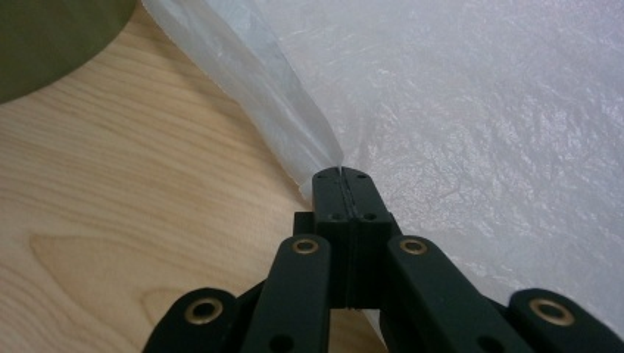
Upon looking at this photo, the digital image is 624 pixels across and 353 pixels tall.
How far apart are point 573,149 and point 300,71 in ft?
0.41

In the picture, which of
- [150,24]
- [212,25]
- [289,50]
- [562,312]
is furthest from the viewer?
[150,24]

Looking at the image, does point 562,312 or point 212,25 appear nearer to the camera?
point 562,312

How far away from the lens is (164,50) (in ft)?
0.61

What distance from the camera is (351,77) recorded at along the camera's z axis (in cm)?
16.1

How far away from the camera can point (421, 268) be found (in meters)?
0.06

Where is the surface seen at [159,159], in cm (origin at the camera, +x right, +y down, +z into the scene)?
(-6.8, -0.7, 14.2)

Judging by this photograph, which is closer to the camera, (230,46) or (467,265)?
(467,265)

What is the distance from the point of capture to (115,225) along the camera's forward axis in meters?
0.13

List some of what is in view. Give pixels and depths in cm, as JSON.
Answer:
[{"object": "bucket", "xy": [52, 37], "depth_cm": 16.6}, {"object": "bag", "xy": [470, 111], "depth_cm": 14.2}]

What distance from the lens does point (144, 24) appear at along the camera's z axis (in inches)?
7.94

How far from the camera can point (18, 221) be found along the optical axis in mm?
131

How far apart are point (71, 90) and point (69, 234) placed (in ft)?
0.30

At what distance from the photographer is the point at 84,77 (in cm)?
17.8

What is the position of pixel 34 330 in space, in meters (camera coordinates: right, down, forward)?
(-0.093, 0.052, 0.107)

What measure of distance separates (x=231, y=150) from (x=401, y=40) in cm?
10.9

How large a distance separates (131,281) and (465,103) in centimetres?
15.5

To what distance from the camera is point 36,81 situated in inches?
6.75
